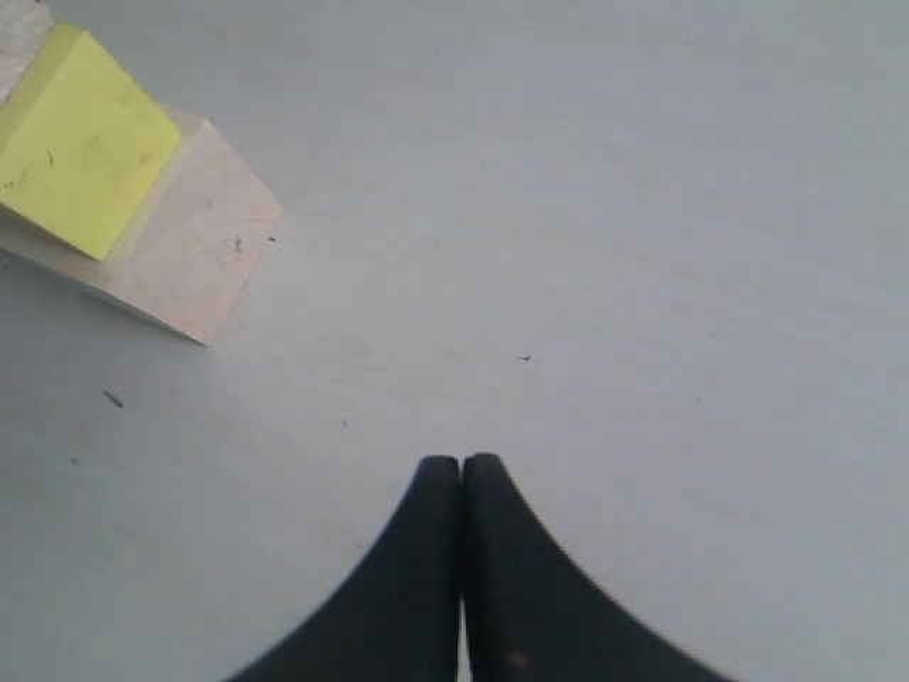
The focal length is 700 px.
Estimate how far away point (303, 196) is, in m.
0.355
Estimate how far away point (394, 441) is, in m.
0.307
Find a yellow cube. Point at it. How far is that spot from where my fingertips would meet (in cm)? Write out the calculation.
Where the fingertips would meet: pixel (461, 509), depth ≈ 12.0 cm
Yellow cube: pixel (87, 141), depth ≈ 24.0 cm
Forward = object depth − fingertip depth = 24.0 − 12.0 = 12.0 cm
Right of the fingertips ≈ -12.6 cm
Down from the fingertips ≈ -9.2 cm
Straight-line distance = √(forward² + right² + down²) = √(12.0² + (-12.6)² + (-9.2)²) = 19.7 cm
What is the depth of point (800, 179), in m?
0.313
